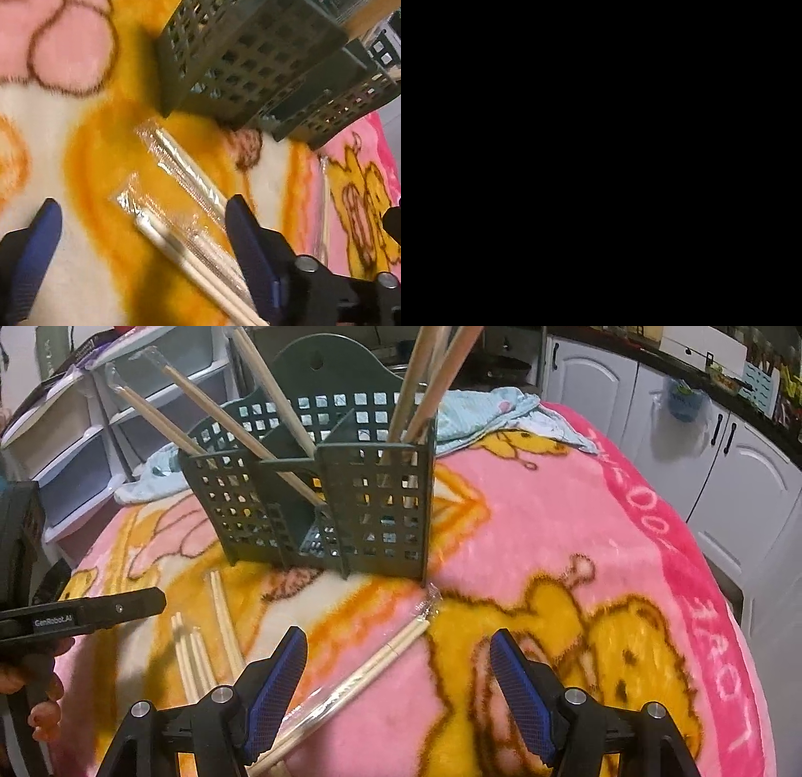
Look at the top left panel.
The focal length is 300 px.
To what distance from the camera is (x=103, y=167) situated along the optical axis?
0.14m

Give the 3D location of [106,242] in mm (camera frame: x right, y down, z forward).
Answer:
(-41, 37, 129)

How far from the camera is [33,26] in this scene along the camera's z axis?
149mm

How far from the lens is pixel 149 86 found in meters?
0.19

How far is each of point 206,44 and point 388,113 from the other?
150.8cm

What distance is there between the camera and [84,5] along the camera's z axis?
0.598 ft

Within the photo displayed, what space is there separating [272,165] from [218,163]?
56 millimetres

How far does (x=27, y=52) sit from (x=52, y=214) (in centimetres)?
9.9

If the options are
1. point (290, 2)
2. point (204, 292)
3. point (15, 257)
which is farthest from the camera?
point (204, 292)

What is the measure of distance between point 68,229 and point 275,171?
0.518 ft

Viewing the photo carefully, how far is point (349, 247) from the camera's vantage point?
25.9 centimetres

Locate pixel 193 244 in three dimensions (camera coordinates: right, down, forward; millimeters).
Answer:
(-3, 42, 154)

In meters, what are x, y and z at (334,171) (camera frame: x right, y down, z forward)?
(0.140, 0.011, 0.295)

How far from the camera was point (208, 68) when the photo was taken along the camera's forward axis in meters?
0.16

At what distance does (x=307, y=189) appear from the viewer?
9.75 inches

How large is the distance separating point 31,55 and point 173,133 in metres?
0.10

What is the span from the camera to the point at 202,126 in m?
0.20

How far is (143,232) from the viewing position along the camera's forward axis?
14.1 cm

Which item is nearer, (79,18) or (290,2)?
(290,2)

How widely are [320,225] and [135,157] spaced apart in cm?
17.0

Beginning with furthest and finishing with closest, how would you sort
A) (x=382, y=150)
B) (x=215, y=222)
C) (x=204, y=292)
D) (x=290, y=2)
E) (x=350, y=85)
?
(x=382, y=150)
(x=350, y=85)
(x=215, y=222)
(x=204, y=292)
(x=290, y=2)

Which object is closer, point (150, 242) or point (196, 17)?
point (150, 242)
